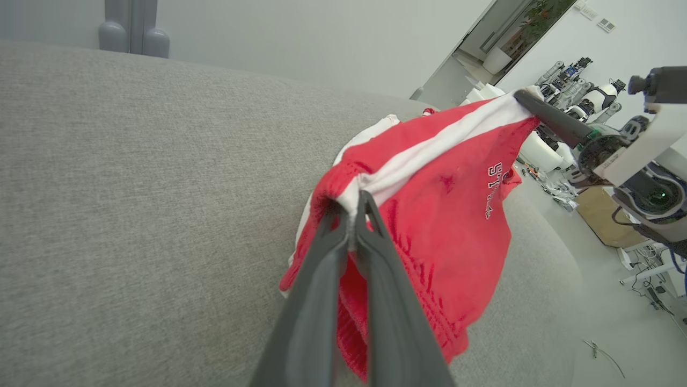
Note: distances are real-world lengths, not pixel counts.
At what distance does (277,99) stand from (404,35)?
2.258ft

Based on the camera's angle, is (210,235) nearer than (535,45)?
Yes

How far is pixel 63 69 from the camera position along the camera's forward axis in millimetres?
177

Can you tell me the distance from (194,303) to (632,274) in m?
2.66

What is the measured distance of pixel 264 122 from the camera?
24.4cm

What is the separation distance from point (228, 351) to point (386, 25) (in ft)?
2.73

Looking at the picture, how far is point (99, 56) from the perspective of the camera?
20.3cm

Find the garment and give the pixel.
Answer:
(440, 204)

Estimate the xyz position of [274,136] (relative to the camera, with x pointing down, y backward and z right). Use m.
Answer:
(-0.043, -0.235, -0.061)

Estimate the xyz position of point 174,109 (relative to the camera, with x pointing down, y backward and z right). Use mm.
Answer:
(-59, -202, -131)

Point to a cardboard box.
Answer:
(606, 215)

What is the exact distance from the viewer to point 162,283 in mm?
126

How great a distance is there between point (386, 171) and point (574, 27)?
4094mm

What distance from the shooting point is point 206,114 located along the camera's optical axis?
0.21 m

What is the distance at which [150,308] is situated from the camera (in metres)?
0.12

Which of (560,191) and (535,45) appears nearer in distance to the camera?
(560,191)

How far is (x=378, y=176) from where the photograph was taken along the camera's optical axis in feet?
0.39

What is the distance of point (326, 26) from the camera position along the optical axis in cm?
64.4
